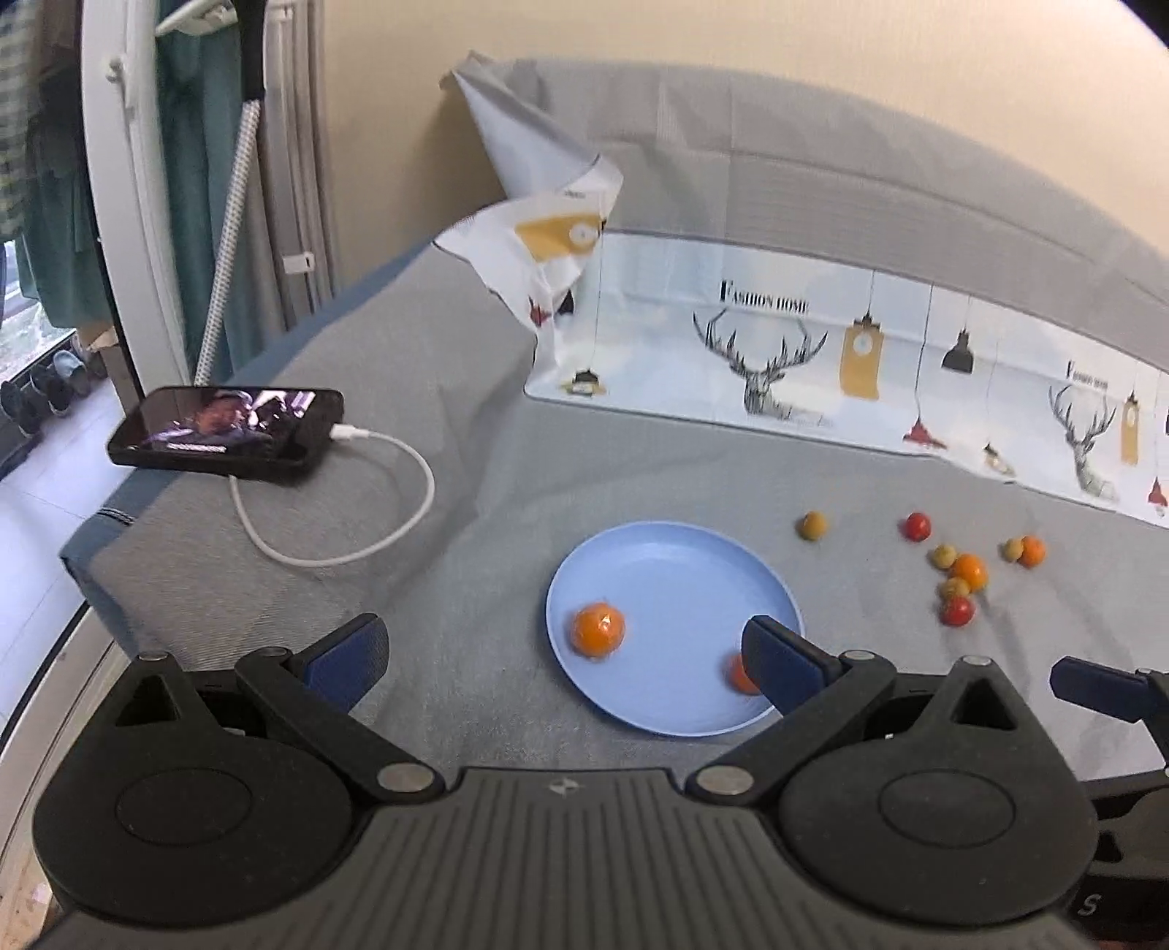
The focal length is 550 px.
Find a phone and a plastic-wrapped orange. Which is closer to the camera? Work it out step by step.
Phone: at (221, 430), depth ≈ 27.8 cm
Plastic-wrapped orange: at (598, 628), depth ≈ 36.8 cm
Comparison: 27.8 < 36.8
Closer to the camera: phone
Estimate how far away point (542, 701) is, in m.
0.35
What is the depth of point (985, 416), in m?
0.65
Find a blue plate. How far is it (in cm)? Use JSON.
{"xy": [687, 588], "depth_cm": 43.3}
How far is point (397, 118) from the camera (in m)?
0.77
